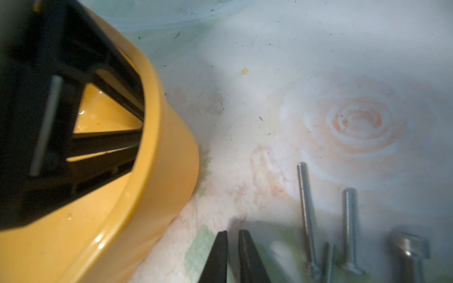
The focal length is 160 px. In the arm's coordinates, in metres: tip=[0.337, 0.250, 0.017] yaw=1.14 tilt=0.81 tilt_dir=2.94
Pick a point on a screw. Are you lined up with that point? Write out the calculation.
Screw: at (350, 265)
Spot straight below the gripper: (231, 235)
Error right in the picture ≈ 0.063 m
Error up in the picture ≈ -0.011 m
Picture right, in the arm's axes = (cos(yaw), sin(yaw)) = (cos(1.14), sin(1.14)) = (0.418, 0.909)
Picture up, in the arm's axes = (-sin(yaw), cos(yaw)) = (-0.909, 0.418)
Move = error right * picture right + error up * picture up = 0.063 * (0.418, 0.909) + (-0.011) * (-0.909, 0.418) = (0.036, 0.053) m
Target = tip + move = (0.337, 0.250) + (0.036, 0.053) = (0.373, 0.303) m
Length of the move = sqrt(0.036^2 + 0.053^2) = 0.064 m
Lined up (within 0.02 m)? 0.064 >= 0.02, so no
